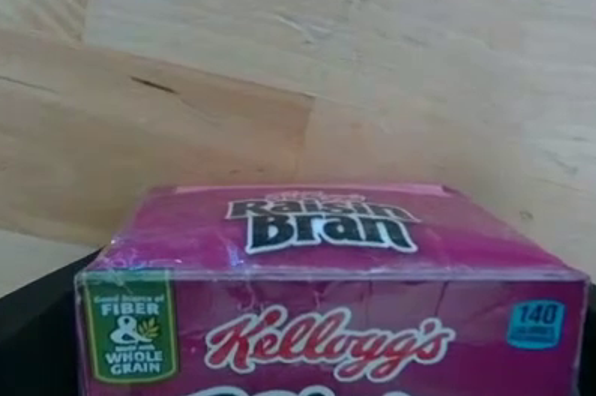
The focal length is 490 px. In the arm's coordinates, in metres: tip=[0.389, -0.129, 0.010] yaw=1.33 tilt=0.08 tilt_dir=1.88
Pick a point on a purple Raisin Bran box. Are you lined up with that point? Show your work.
Purple Raisin Bran box: pixel (331, 320)
Going straight down, the gripper lands at: (304, 266)
Offset right in the image ≈ -0.003 m
Offset up in the image ≈ 0.013 m (measured in the arm's xy plane; from this camera angle, the point appears below the landing spot)
Image right, in the arm's axes = (cos(yaw), sin(yaw)) = (cos(1.33), sin(1.33)) = (0.238, 0.971)
Image up, in the arm's axes = (-sin(yaw), cos(yaw)) = (-0.971, 0.238)
Move = offset right × image right + offset up × image up = -0.003 × (0.238, 0.971) + 0.013 × (-0.971, 0.238) = (-0.013, 0.000) m
New position = tip + move = (0.389, -0.129) + (-0.013, 0.000) = (0.376, -0.129) m
Length of the move = √((-0.013)² + 0.000²) = 0.013 m
Lined up (within 0.02 m)? 0.013 < 0.02, so yes
